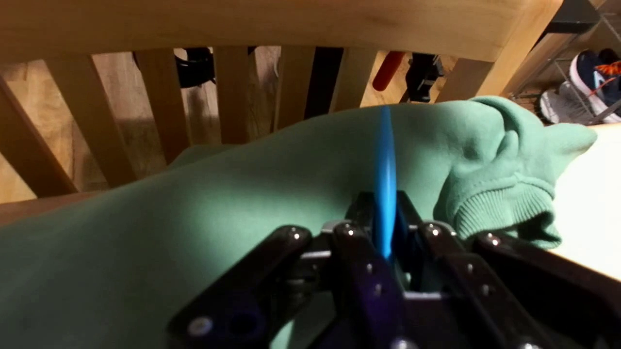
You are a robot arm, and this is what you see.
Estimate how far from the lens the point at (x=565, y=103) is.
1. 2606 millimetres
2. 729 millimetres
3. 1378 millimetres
3
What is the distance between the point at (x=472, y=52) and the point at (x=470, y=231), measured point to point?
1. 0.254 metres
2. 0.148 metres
2
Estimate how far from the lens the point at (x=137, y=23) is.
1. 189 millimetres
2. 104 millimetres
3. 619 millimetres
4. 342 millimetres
1
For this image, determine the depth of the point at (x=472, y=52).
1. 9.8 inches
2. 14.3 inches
1
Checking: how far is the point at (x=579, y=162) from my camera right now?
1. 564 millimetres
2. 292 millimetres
2
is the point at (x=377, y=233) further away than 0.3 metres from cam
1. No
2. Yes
1
